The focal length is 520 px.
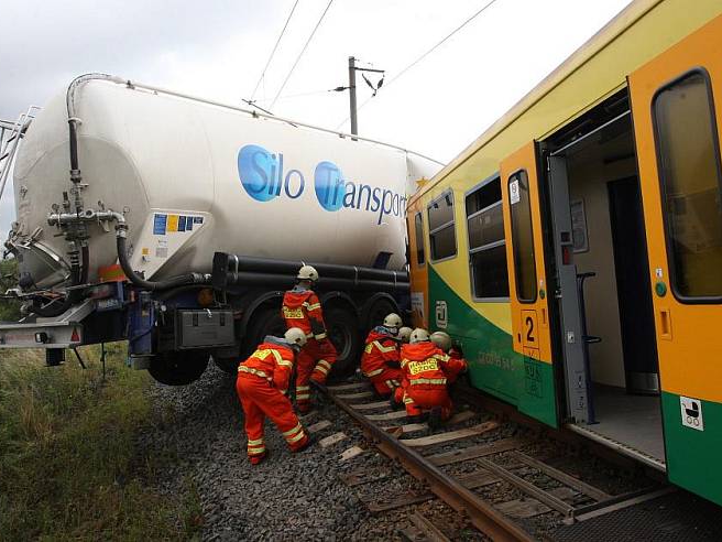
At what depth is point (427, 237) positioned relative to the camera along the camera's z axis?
6.83 metres

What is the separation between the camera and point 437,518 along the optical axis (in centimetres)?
338

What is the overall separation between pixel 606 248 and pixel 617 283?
357mm

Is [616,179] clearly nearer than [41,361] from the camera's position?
Yes

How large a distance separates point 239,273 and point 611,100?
4.49m

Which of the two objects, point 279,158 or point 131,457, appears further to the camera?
point 279,158

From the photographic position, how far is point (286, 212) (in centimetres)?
673

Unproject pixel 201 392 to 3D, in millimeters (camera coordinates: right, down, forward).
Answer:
(-2404, 1841, 7985)

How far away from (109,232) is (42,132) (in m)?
1.45

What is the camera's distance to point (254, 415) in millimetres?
5036

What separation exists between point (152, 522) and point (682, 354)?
3710mm

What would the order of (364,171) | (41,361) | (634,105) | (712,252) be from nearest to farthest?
(712,252) < (634,105) < (364,171) < (41,361)

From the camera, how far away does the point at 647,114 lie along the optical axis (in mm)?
2623

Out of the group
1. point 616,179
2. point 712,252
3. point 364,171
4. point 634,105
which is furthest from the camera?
point 364,171

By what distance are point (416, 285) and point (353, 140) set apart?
2.39 metres

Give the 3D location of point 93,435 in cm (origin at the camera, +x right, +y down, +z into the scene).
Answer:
(-303, 186, 599)

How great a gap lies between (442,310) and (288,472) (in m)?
2.72

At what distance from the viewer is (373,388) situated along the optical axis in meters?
6.78

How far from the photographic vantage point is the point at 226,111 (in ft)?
21.1

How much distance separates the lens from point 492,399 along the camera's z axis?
565 centimetres

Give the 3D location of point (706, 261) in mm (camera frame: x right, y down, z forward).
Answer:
(1548, -42, 2322)

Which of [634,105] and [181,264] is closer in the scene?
[634,105]

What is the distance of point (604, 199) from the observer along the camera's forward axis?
16.4ft
